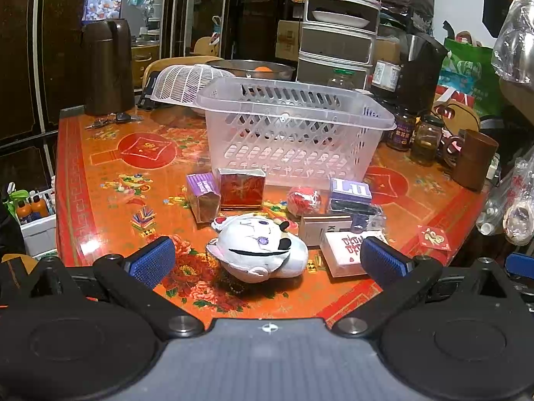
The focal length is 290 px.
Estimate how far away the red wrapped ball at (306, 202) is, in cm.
36.7
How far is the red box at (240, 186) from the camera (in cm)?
39.1
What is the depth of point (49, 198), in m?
0.97
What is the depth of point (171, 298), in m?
0.24
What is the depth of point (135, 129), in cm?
59.2
